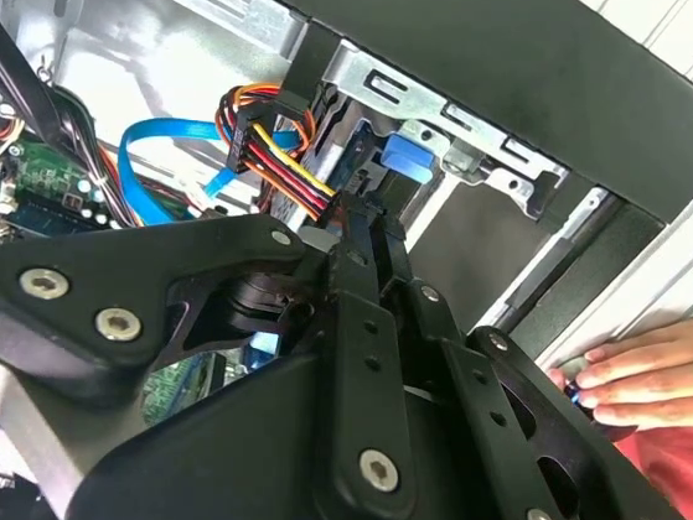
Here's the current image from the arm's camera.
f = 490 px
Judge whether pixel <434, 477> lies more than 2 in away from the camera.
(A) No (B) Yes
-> B
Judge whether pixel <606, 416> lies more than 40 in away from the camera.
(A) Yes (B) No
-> B
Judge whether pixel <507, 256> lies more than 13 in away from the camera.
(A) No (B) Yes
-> A
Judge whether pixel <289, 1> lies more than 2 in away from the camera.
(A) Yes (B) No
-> A
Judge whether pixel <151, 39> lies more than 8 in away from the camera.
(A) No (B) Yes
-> B
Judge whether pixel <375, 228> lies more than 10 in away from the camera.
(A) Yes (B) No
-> B
